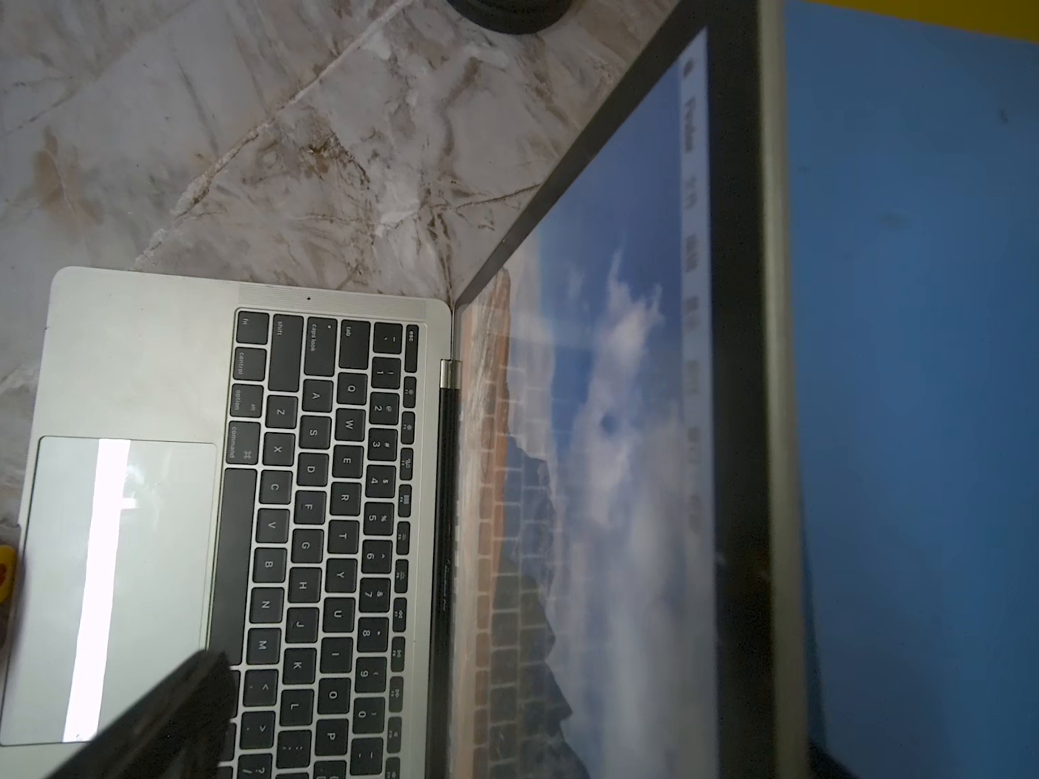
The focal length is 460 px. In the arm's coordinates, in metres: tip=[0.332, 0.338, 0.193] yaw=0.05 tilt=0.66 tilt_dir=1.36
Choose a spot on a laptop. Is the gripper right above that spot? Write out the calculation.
Laptop: at (462, 512)
Spot straight below the gripper: (396, 557)
Error right in the picture ~ 0.034 m
Error up in the picture ~ 0.024 m
Picture right, in the arm's axes = (cos(yaw), sin(yaw)) = (cos(0.05), sin(0.05)) = (0.999, 0.050)
Picture up, in the arm's axes = (-sin(yaw), cos(yaw)) = (-0.050, 0.999)
Move = error right * picture right + error up * picture up = 0.034 * (0.999, 0.050) + 0.024 * (-0.050, 0.999) = (0.033, 0.026) m
Target = tip + move = (0.332, 0.338) + (0.033, 0.026) = (0.365, 0.364) m
Length of the move = sqrt(0.033**2 + 0.026**2) = 0.042 m
Lined up (within 0.02 m)? 0.042 >= 0.02, so no
